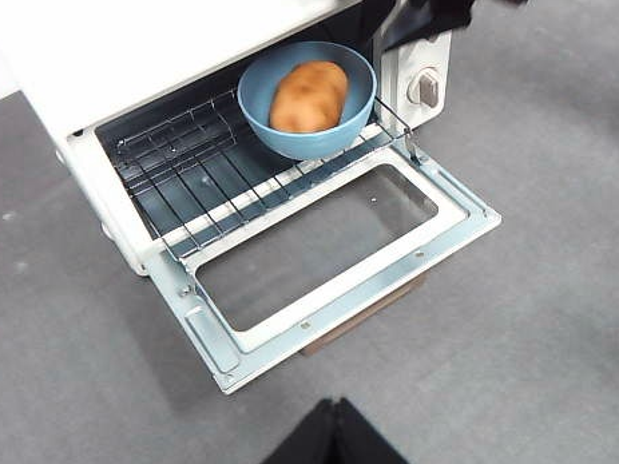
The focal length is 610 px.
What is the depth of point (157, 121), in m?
0.633
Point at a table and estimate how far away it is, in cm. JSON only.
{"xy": [43, 321], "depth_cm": 57.2}
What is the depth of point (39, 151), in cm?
69.2
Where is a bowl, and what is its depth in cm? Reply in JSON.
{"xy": [293, 139], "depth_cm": 50.9}
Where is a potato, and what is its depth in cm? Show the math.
Pixel: (306, 95)
Edges: (274, 92), (345, 101)
Apparent size = sqrt((345 - 274)^2 + (101 - 92)^2) = 72 px
Actual size ≈ 6.4 cm
Depth = focal length * actual size / apparent size = 610 * 6.4 / 72 = 54.2 cm
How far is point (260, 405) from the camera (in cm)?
51.3
